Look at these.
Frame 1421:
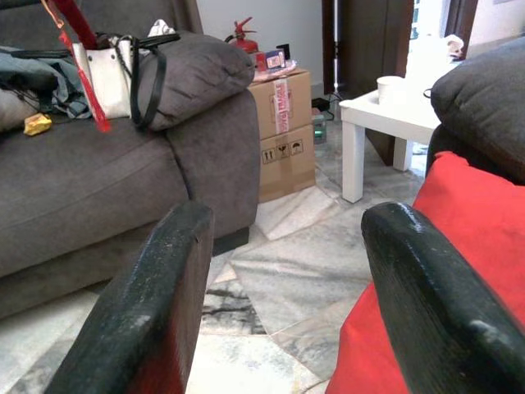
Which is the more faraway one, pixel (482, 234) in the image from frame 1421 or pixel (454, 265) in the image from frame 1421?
Pixel (482, 234) in the image from frame 1421 is further away.
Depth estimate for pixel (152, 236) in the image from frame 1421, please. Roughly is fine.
8 cm.
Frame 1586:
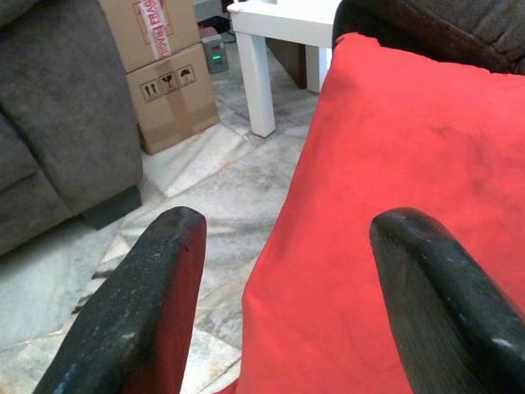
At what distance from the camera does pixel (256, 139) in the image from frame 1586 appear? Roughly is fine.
Maybe 95 cm.
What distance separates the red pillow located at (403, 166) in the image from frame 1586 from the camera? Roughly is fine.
Looks like 26 cm.
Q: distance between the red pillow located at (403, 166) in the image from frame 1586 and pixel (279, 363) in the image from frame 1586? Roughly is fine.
approx 20 cm
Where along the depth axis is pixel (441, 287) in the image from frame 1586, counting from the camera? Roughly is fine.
Its depth is about 7 cm.
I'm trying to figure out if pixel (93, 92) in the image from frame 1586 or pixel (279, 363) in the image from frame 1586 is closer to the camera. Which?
Looks like pixel (279, 363) in the image from frame 1586.
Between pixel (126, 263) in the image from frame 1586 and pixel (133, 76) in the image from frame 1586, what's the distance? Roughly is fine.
I get 86 cm.
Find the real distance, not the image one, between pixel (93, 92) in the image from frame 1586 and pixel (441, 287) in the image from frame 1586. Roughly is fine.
I'd say 68 cm.
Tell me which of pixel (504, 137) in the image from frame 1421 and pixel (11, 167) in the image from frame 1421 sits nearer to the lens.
The nearer one is pixel (504, 137) in the image from frame 1421.
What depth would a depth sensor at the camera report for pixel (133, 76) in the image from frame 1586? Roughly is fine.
That's 83 cm.
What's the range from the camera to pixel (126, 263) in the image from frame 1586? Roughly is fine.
7 cm from the camera.
